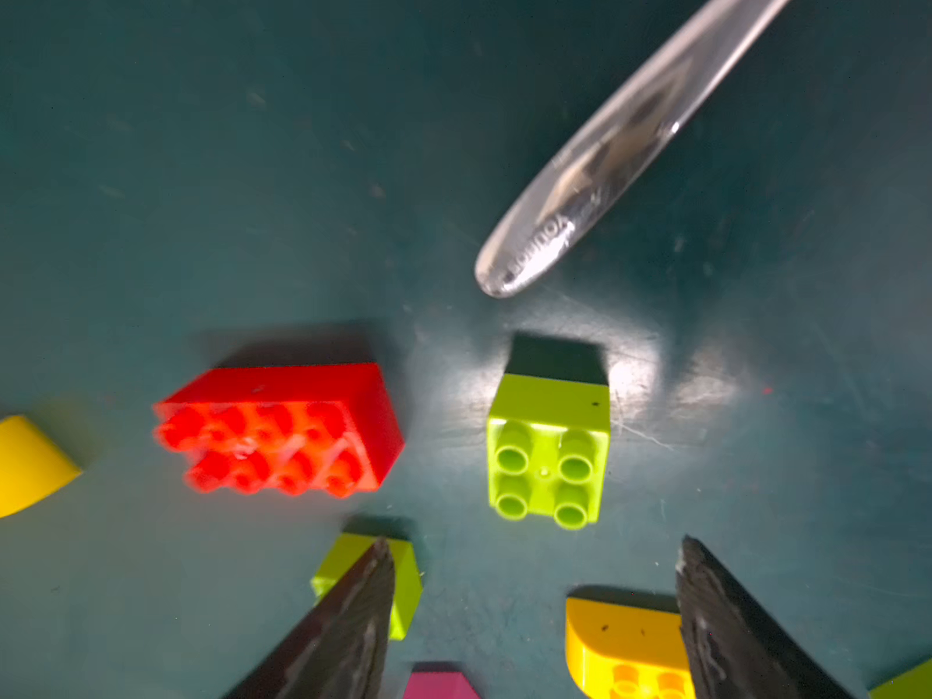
**Question:** Starting from the current fingertip position, how should the arm move in the gripper frame to reach the lime green brick @ [549, 418]?
a) 6 mm right, 27 mm up and 19 mm forward
b) 6 mm right, 27 mm down and 19 mm forward
**Answer:** a

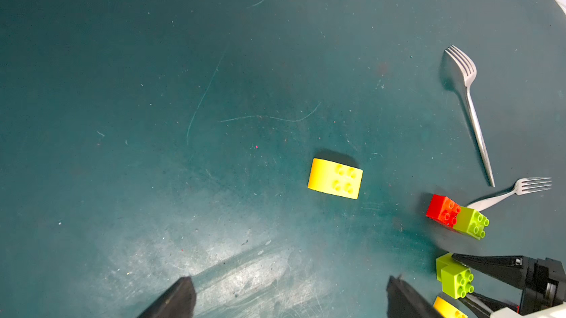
**Question:** Starting from the current fingertip position, how should the arm move in the gripper frame to reach the fork @ [465, 63]?
a) 238 mm right, 65 mm up and 274 mm forward
b) 238 mm left, 65 mm up and 274 mm forward
c) 238 mm left, 65 mm down and 274 mm forward
d) 238 mm right, 65 mm down and 274 mm forward
**Answer:** a

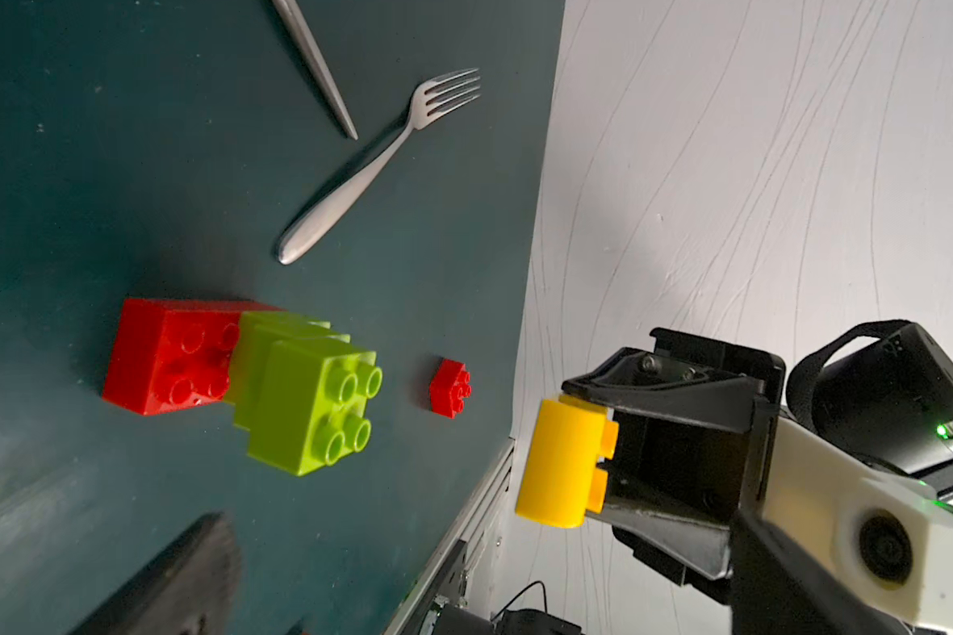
**Question:** Starting from the current fingertip position, how should the arm move in the gripper frame to reach the fork?
a) 26 mm left, 2 mm up and 322 mm forward
b) 26 mm right, 2 mm up and 322 mm forward
**Answer:** a

